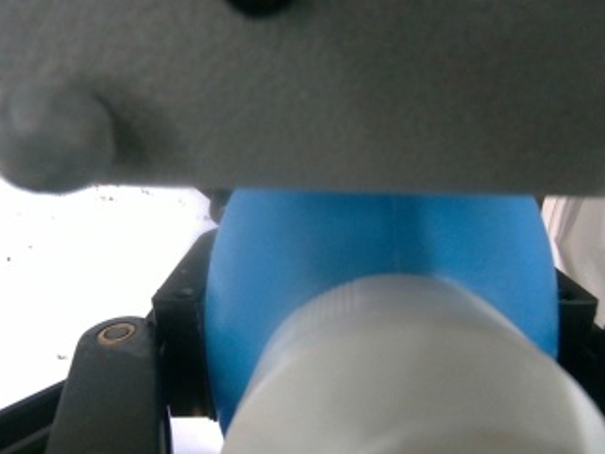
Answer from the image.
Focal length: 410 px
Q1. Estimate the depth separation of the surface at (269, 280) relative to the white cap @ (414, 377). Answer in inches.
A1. about 1.2 inches

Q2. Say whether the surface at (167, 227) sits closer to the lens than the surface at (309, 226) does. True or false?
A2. false

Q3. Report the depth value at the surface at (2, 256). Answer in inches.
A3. about 11.0 inches

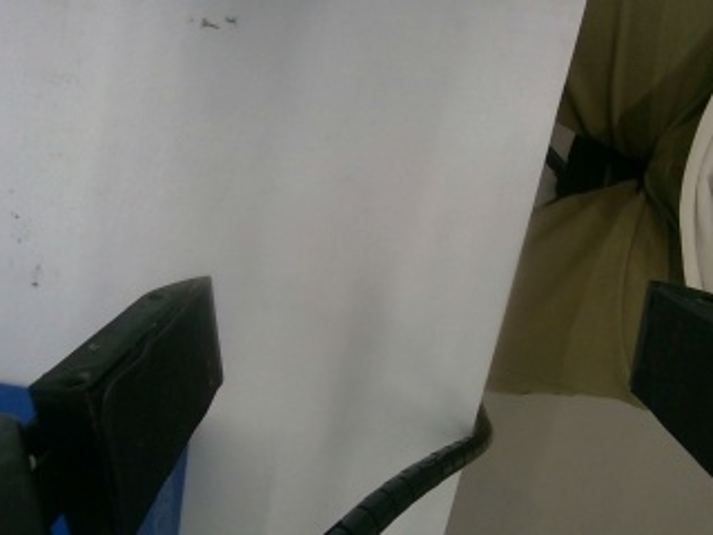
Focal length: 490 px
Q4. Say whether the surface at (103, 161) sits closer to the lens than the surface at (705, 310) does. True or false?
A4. false

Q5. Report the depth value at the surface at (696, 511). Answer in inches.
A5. about 39.7 inches

